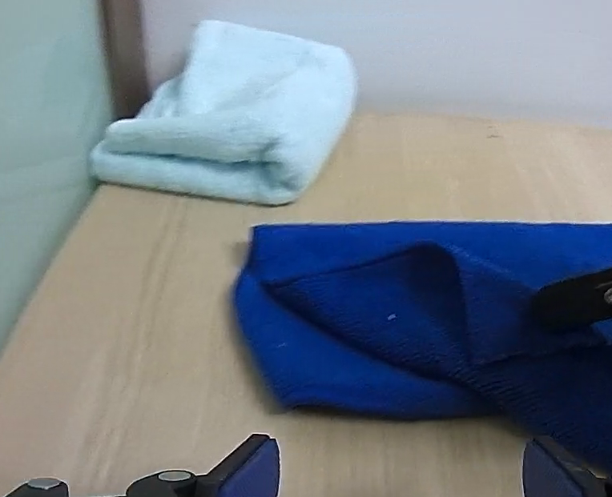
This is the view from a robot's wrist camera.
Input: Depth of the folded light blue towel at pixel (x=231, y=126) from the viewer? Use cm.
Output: About 35.1 centimetres
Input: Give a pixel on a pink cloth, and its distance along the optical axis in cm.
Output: Not visible
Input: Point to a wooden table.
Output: (x=134, y=351)
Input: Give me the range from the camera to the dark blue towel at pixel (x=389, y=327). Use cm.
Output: About 24.5 centimetres
